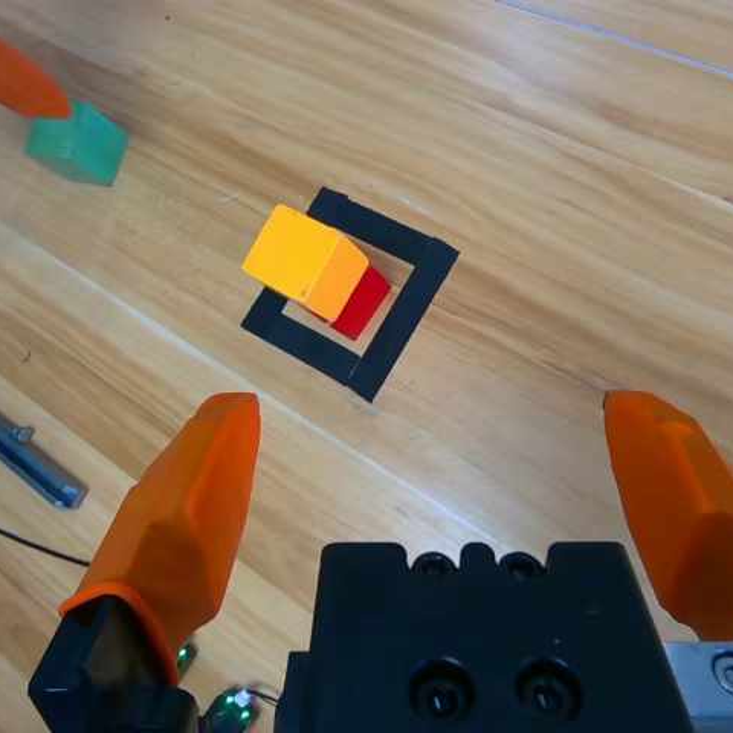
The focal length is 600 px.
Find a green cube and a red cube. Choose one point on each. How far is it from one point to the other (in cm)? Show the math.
Green cube: at (75, 141), depth ~ 38.7 cm
Red cube: at (361, 300), depth ~ 32.8 cm
Gap across the image ~ 22.2 cm
Depth gap = 38.7 - 32.8 = 5.9 cm
Straight-line distance = sqrt(gap across the image**2 + depth gap**2) = sqrt(22.2**2 + 5.9**2) = 23.0 cm
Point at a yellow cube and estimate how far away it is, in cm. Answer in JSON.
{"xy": [306, 260], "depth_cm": 28.3}
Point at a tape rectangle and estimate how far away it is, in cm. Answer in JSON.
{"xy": [425, 292], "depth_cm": 35.0}
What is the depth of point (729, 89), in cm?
32.6
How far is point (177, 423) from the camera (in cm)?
37.7
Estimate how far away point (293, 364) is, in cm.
36.4
